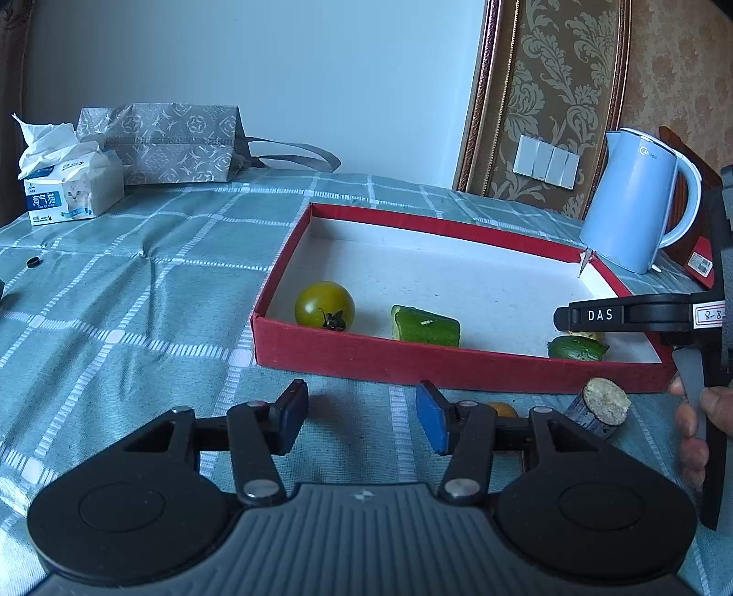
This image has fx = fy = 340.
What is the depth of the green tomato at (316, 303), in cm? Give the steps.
Real size ≈ 3.4 cm
Opposite edges: (295, 301), (354, 308)
Apparent size = √((354 − 295)² + (308 − 301)²) = 59 px
Distance from the camera = focal length × real size / apparent size = 340 × 3.4 / 59 = 19.6 cm
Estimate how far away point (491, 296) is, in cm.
27.6
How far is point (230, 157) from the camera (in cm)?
43.6
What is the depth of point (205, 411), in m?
0.15
